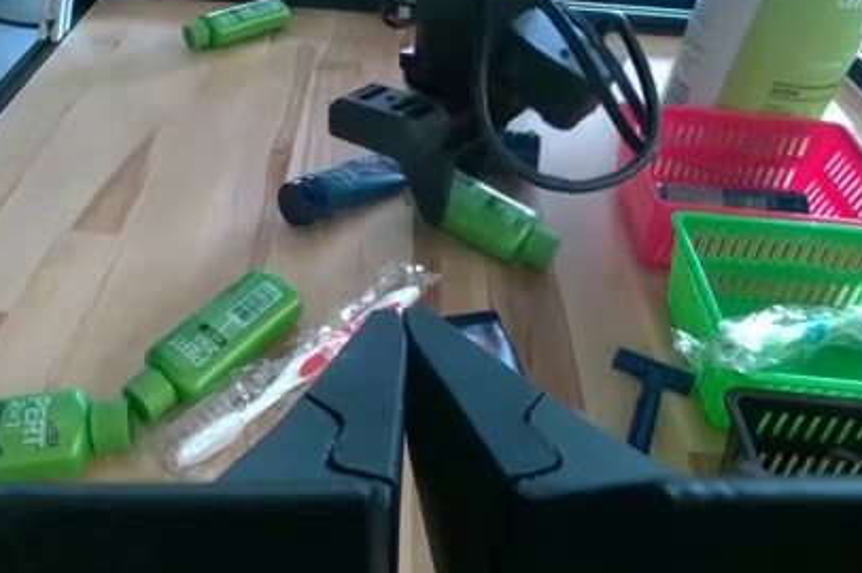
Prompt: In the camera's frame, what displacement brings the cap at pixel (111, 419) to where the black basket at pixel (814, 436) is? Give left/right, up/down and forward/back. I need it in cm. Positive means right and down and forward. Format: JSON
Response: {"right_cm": 30.7, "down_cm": 0.6, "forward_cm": -0.6}

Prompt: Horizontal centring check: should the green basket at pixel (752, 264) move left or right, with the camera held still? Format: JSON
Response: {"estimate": "left"}

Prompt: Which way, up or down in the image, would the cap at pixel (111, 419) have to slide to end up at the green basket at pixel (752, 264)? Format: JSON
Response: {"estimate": "up"}

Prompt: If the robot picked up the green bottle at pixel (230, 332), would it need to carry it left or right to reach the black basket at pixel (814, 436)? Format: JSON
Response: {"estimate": "right"}

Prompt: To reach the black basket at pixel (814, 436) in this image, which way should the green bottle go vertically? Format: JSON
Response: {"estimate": "down"}

